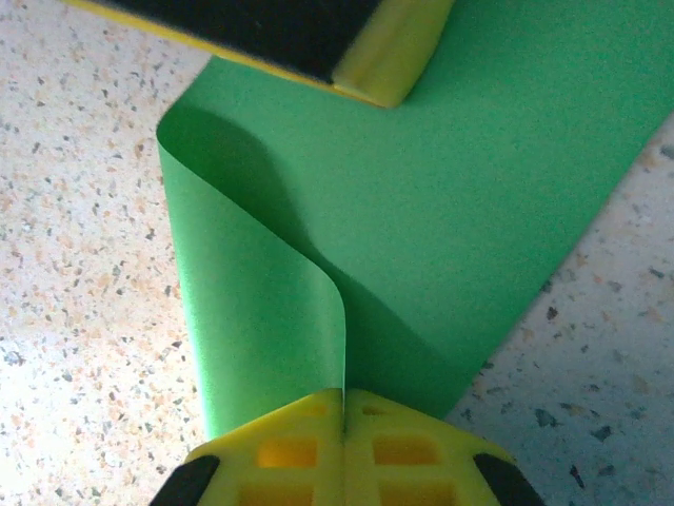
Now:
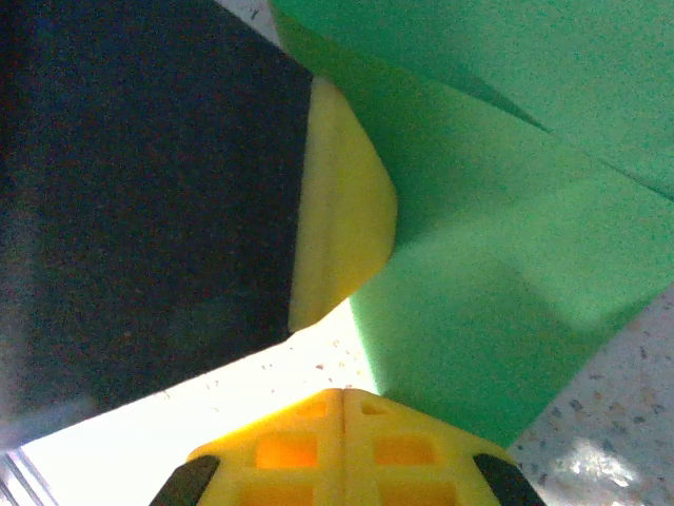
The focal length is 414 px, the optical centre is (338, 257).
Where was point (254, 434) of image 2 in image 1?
on the gripper
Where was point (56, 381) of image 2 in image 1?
out of view
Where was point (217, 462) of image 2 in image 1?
on the gripper
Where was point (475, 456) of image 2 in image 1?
on the gripper
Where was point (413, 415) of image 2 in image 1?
on the gripper
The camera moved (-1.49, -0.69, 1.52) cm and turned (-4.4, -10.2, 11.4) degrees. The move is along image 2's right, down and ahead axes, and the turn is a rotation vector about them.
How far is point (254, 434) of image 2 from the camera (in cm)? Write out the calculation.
Match in image 1: it moves with the camera, so can't triangulate
Depth ≈ 7.0 cm
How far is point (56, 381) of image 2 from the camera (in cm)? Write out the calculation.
Match in image 1: out of view, so can't triangulate
Depth ≈ 4.3 cm
